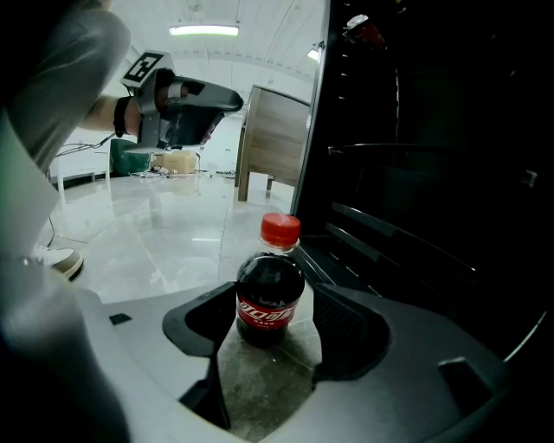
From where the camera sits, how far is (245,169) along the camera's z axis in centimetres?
82.1

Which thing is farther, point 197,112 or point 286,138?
point 286,138

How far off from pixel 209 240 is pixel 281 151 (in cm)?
77.4

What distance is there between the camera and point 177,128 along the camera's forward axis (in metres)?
0.154

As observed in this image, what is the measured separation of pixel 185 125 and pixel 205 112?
4.0cm

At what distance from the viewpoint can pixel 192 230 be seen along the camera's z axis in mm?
380

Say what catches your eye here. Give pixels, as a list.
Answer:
- marble floor [156, 233]
- open fridge [416, 172]

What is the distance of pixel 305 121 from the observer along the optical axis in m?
0.799

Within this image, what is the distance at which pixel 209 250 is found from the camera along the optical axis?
306mm

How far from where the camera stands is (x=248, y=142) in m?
0.755

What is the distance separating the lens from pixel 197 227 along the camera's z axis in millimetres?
405

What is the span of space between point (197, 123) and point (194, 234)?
312 millimetres

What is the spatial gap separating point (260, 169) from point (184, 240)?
2.271 ft

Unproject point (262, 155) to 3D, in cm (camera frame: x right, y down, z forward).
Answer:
(-11.0, -44.7, 82.6)

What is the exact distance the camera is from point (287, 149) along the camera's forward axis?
33.80 inches

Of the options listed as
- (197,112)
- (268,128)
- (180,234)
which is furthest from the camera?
(268,128)

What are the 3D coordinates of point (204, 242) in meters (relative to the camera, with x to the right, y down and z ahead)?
(-0.207, 0.060, 0.334)
